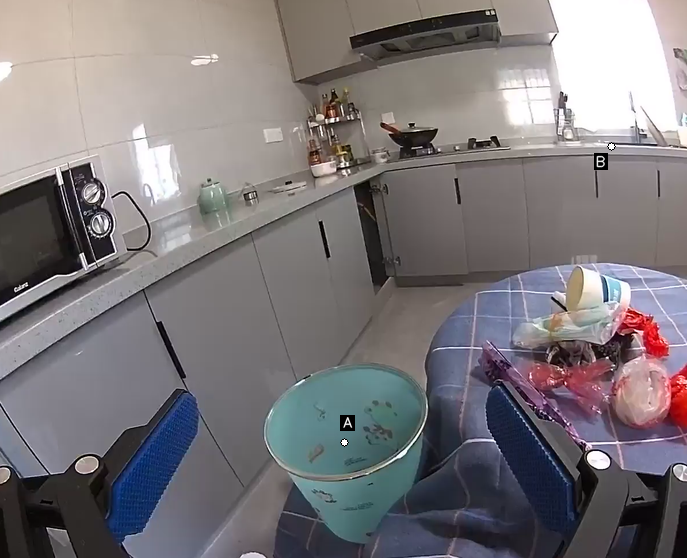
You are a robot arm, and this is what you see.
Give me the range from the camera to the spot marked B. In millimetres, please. 1389 millimetres.
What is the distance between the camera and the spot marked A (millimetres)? 558 millimetres.
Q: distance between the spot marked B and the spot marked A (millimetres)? 1917 millimetres.
